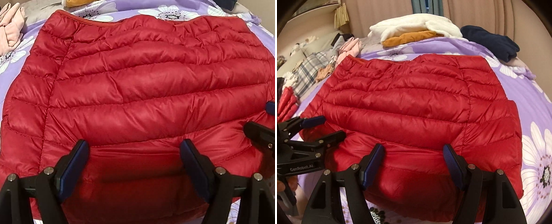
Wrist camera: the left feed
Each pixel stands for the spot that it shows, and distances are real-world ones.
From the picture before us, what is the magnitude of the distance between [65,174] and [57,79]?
0.11 metres

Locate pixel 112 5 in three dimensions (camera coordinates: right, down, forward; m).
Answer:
(-0.088, -0.374, 0.402)

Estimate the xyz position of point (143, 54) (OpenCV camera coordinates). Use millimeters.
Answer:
(5, -54, 128)

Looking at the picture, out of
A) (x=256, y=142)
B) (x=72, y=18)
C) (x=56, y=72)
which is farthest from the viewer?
(x=72, y=18)

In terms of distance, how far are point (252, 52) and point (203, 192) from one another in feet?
0.62

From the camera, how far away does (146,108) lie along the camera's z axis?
112 mm

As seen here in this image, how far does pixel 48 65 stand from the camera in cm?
13.8

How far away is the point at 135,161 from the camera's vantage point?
0.348 feet

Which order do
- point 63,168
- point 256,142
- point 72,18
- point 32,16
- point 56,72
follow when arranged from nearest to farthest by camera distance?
point 63,168
point 256,142
point 56,72
point 72,18
point 32,16

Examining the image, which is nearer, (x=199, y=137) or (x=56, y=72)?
(x=199, y=137)

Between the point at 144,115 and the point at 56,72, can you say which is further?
the point at 56,72

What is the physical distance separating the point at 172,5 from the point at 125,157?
0.56 m

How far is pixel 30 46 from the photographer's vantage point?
34.9 cm

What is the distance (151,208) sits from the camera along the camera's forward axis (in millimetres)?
83

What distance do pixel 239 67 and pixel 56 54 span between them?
0.704ft

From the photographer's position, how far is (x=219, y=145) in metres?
0.11

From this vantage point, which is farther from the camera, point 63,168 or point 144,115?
point 144,115

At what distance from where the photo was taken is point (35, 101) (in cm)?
11.8

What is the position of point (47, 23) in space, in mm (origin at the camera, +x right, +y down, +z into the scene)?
(-131, -127, 147)

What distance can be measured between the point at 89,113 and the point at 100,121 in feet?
0.04

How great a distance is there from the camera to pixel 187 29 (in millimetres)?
156

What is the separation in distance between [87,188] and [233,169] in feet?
0.39

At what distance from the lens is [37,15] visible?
1.325 feet
